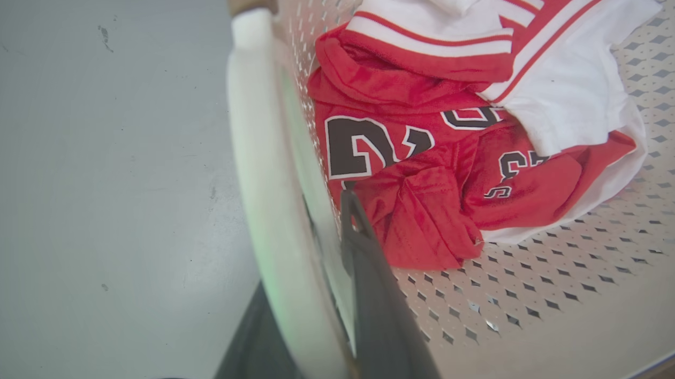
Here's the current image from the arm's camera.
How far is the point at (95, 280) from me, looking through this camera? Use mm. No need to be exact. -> 223
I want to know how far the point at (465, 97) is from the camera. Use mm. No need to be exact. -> 201
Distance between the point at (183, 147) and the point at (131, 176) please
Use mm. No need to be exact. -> 49
